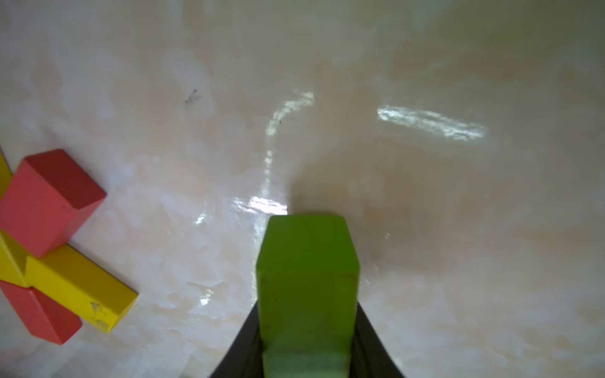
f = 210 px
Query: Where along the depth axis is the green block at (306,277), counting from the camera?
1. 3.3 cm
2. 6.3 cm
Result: 2
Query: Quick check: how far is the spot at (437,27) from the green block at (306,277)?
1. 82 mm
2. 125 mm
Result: 1
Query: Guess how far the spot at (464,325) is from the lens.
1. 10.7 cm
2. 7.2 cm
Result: 1
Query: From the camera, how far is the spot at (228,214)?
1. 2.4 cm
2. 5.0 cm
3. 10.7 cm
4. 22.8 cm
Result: 3
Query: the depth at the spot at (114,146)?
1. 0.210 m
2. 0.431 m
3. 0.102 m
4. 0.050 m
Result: 3
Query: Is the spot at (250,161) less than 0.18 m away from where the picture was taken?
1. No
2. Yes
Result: 2
